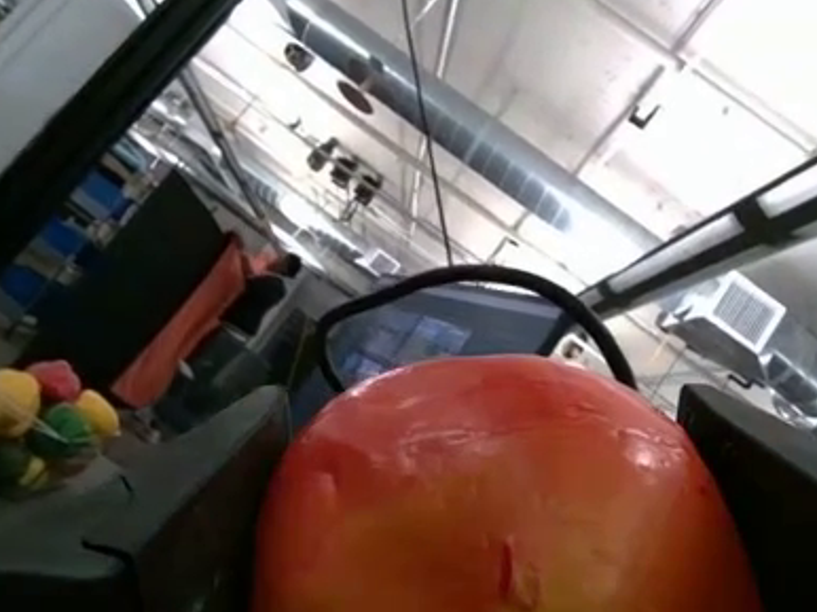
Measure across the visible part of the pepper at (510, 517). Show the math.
True span ≈ 5.8 cm
Edge pixels: (261, 517), (729, 517)
Apparent span = 729 − 261 = 468 px
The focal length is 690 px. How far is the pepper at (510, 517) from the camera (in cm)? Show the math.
Distance = focal length × true span ÷ apparent span = 690 × 5.8 ÷ 468 = 8.6 cm
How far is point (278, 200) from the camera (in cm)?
483.1
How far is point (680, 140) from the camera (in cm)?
294.2
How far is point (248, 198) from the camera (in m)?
4.787
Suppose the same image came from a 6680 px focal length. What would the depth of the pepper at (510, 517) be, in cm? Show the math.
Distance = focal length × true span ÷ apparent span = 6680 × 5.8 ÷ 468 = 82.8 cm
